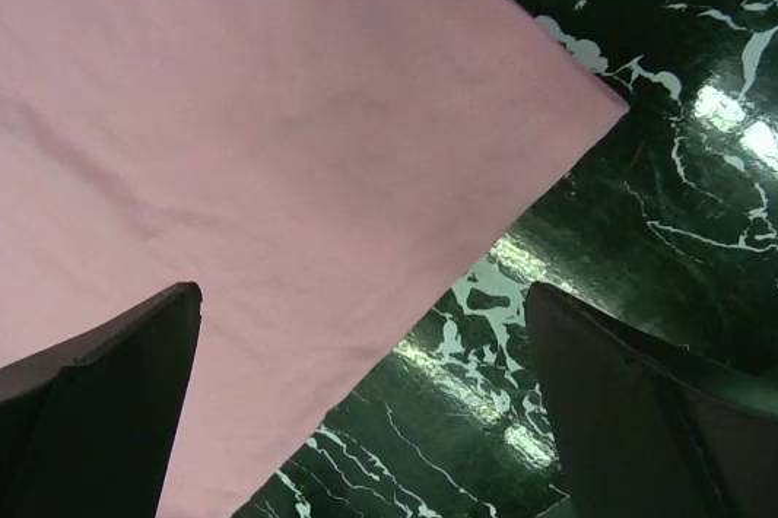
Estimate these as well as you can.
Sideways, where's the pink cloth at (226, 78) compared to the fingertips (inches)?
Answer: 2.2 inches to the left, approximately.
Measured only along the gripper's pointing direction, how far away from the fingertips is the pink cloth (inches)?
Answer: Roughly 4.6 inches ahead of the tips.
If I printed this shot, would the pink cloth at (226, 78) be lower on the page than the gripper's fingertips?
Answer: No.
